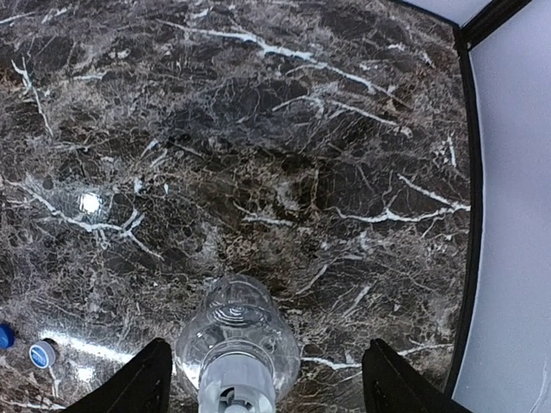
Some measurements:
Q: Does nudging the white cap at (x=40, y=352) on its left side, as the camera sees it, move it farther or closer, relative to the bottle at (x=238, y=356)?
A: closer
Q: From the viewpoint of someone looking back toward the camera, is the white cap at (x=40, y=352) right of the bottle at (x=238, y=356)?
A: yes
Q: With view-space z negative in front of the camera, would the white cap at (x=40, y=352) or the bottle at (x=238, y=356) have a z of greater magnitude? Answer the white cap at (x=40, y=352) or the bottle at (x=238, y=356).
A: the white cap
